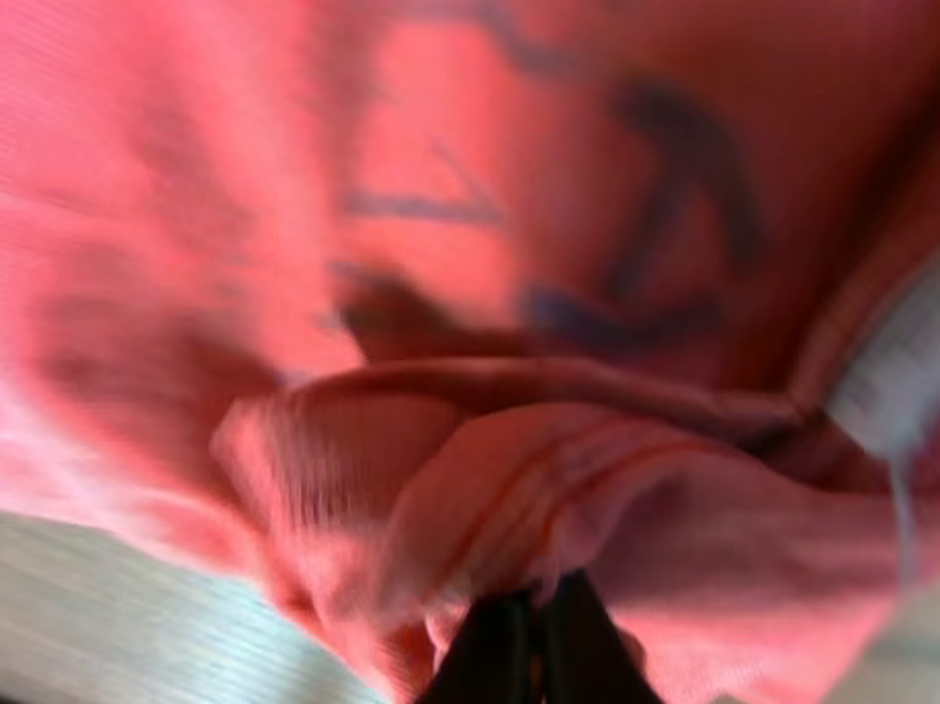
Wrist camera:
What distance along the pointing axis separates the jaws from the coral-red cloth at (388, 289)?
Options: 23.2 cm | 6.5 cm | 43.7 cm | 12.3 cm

6.5 cm

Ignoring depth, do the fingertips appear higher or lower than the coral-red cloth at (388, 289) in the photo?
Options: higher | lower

lower

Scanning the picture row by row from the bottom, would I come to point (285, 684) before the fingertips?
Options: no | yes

yes

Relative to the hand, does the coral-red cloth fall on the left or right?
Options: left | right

left

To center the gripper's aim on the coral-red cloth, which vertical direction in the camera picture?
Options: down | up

up

